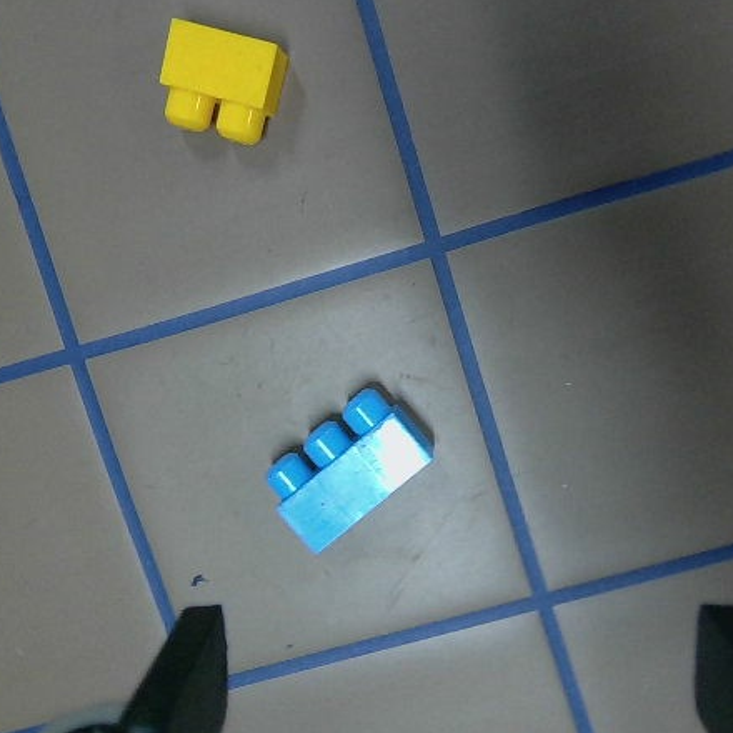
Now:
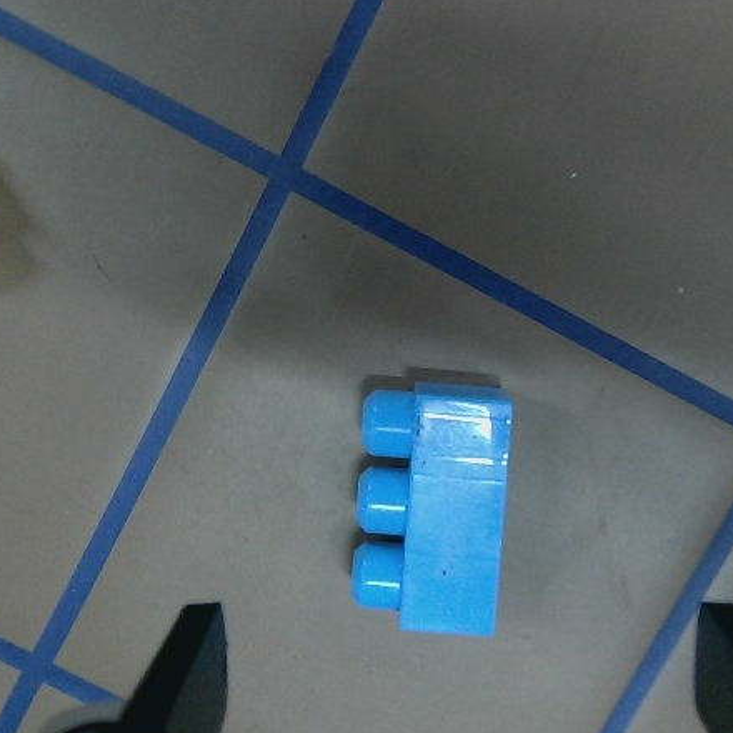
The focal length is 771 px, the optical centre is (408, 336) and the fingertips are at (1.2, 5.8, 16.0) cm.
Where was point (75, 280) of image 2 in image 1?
[286, 193]
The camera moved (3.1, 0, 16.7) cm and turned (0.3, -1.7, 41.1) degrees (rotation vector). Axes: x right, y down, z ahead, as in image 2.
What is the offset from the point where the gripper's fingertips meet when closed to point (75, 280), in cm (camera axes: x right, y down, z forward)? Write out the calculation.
Match in image 1: (286, 193)
Lens distortion: small
Corrected for the turn = (286, 193) rotated by (-0.3, 1.7, -41.1) degrees = (246, 304)
Disparity in x = 246 - 75 = 171 px
Pixels from centre = 246 - 408 = -162 px
Depth = (focal length × move right - pixels from centre × move ahead) / disparity = (771 × 3.1 - (-162) × 16.7) / 171 = (2390.1 - (-2705.4)) / 171 = 5095.5 / 171 = 29.8 cm
Right of the camera = (x - centre x) × depth / focal length = (75 - 408) × 29.8 / 771 = -12.9 cm
Down from the camera = (y - centre y) × depth / focal length = (280 - 336) × 29.8 / 771 = -2.2 cm
From the fingertips = (right, down, depth) - fingertips = (-12.9, -2.2, 29.8) - (1.2, 5.8, 16.0) = (-14.1, -8.0, 13.8) cm
Is that point where the fingertips would close? no
